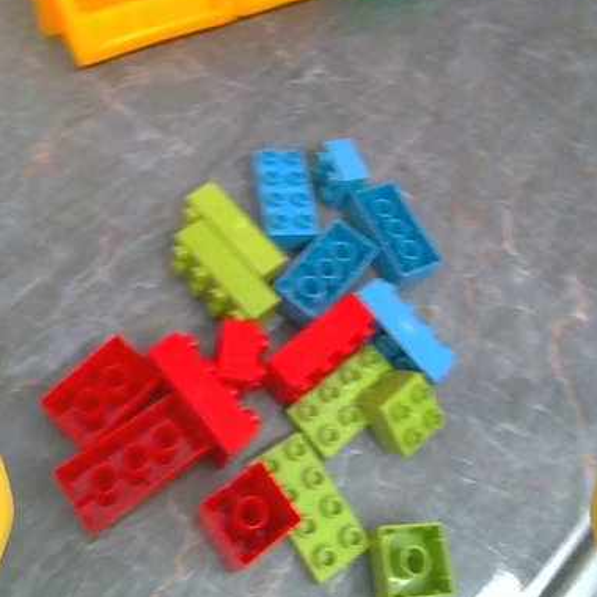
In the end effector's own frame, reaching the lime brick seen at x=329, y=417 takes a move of 15 mm right, 144 mm down and 184 mm forward.
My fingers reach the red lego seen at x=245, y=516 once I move 23 mm left, 147 mm down and 122 mm forward.
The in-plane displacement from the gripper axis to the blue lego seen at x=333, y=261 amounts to 19 mm right and 89 mm down.
